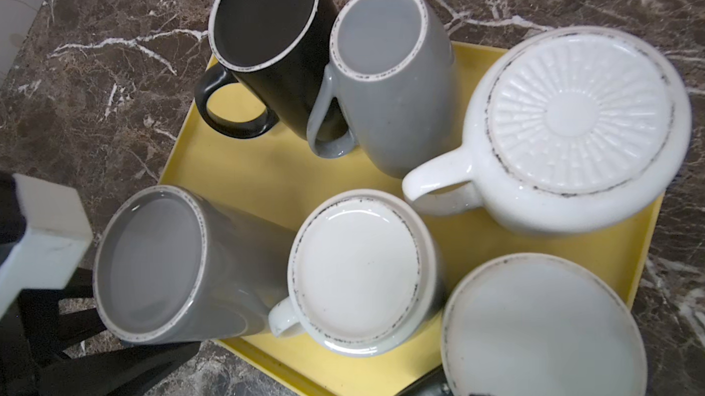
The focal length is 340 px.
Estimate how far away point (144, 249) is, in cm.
17.5
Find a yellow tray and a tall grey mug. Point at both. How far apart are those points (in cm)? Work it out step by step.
Yellow tray: at (265, 175), depth ~ 29.7 cm
Tall grey mug: at (388, 73), depth ~ 16.3 cm
Gap in the image plane ~ 10.5 cm
Depth gap = 29.7 - 16.3 = 13.4 cm
Distance = sqrt(gap in the image plane**2 + depth gap**2) = sqrt(10.5**2 + 13.4**2) = 17.0 cm
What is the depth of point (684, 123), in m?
0.136
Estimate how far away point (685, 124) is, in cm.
13.6
